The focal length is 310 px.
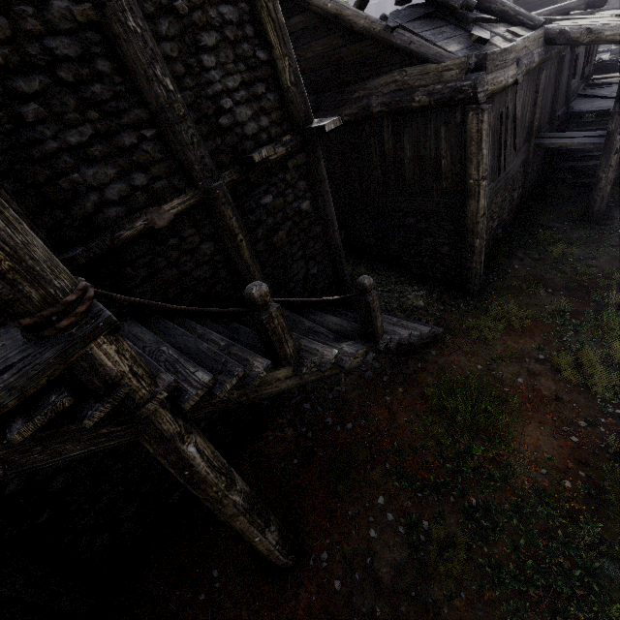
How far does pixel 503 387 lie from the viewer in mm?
6590

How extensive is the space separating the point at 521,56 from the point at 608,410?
8.24 metres

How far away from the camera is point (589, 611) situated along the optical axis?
3977 mm

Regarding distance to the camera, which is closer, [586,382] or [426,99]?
[586,382]

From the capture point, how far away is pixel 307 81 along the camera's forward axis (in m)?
8.84

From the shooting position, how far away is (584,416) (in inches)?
228

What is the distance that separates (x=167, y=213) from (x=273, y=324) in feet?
7.78

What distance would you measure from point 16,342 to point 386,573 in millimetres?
5689

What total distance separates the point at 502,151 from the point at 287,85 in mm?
6103

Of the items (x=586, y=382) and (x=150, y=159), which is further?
(x=586, y=382)

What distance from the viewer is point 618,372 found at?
6.11m

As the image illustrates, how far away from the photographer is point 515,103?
8.28m

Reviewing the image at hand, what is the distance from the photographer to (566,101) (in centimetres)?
1246

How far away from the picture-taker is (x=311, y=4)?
289 inches

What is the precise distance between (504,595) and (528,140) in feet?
39.2

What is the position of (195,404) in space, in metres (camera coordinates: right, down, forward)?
(-1.12, 0.92, 3.02)

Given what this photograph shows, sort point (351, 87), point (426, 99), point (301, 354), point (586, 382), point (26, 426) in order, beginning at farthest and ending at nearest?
point (351, 87), point (426, 99), point (586, 382), point (301, 354), point (26, 426)

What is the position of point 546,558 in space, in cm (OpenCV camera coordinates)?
(340, 356, 445)

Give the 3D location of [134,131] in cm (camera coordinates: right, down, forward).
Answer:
(-227, -230, 399)

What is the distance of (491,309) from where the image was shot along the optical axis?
8320 millimetres

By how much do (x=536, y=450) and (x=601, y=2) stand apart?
14.9 meters

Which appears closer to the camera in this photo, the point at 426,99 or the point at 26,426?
the point at 26,426

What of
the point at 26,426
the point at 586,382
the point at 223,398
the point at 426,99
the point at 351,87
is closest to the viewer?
the point at 26,426
